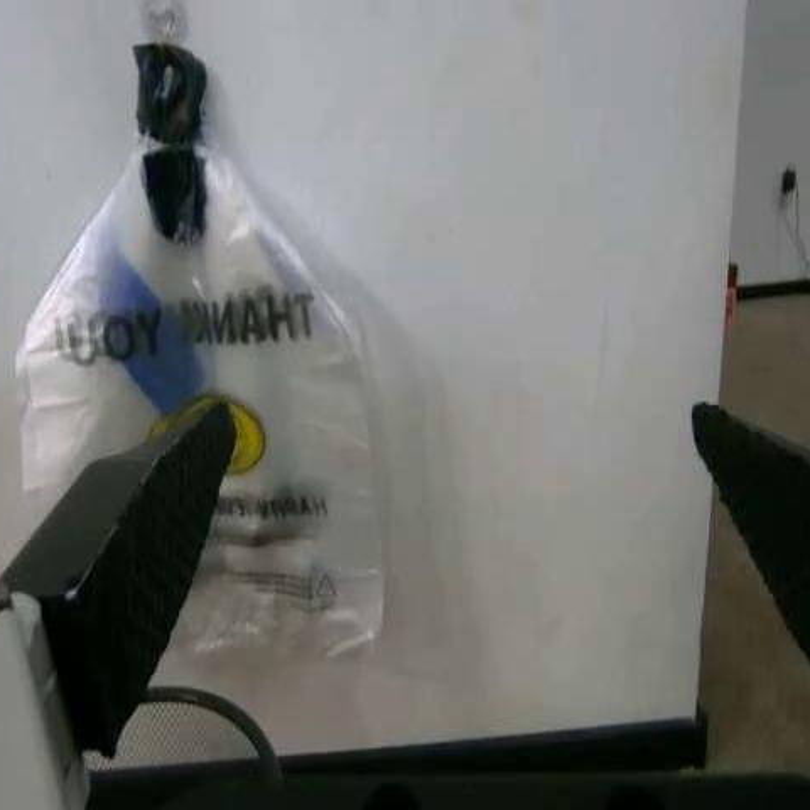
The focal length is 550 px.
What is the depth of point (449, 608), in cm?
58.5
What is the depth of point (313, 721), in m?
0.613
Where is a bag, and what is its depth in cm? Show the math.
Position in the image: (181, 304)
Edges: (16, 360), (362, 343)
Apparent size = sqrt((362 - 16)^2 + (360 - 343)^2) = 346 px
True size ≈ 30.0 cm
Distance = focal length * true size / apparent size = 550 * 30.0 / 346 = 47.7 cm
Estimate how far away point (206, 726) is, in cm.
61.1
